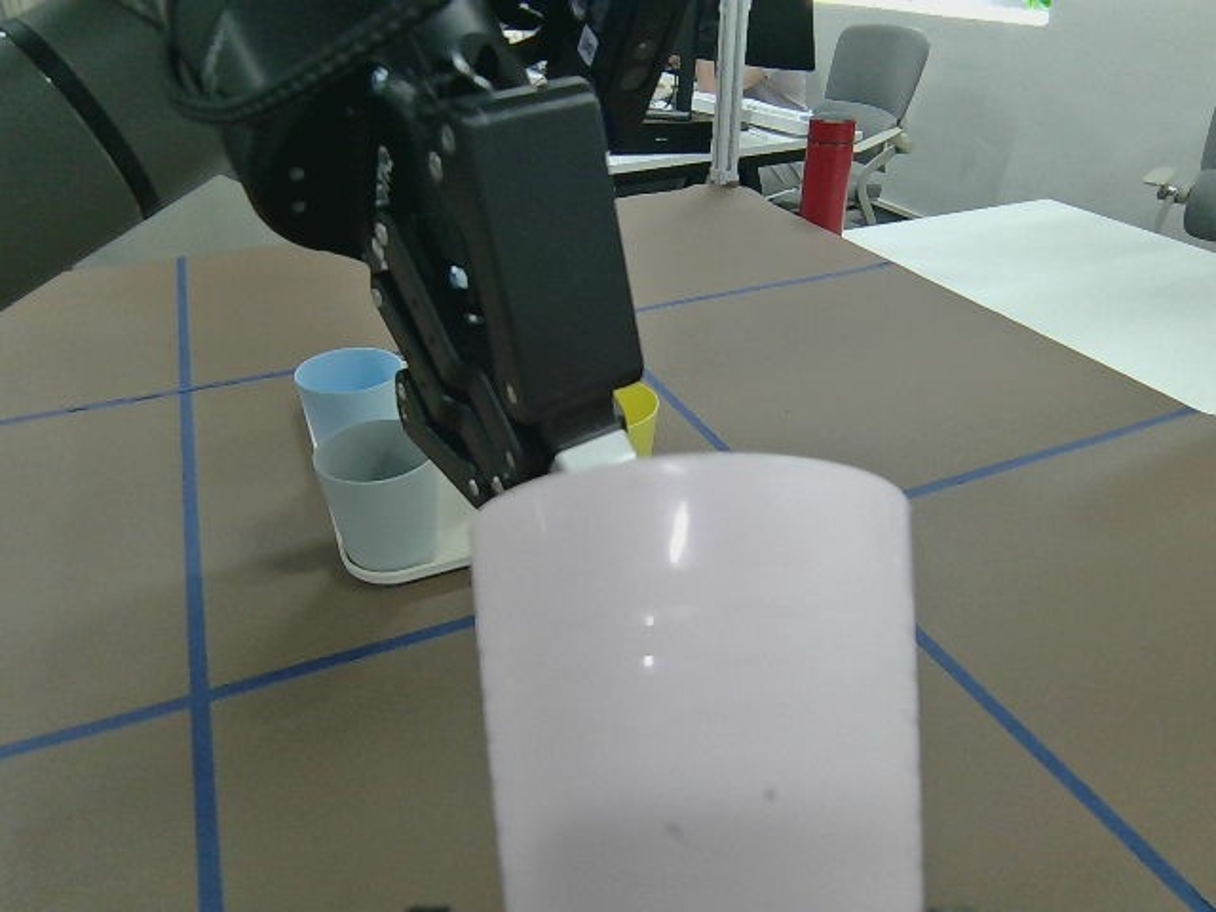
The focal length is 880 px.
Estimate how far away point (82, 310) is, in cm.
97.1
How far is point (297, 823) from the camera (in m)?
0.422
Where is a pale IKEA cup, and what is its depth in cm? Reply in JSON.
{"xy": [698, 631], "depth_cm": 13.5}
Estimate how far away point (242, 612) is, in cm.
54.9
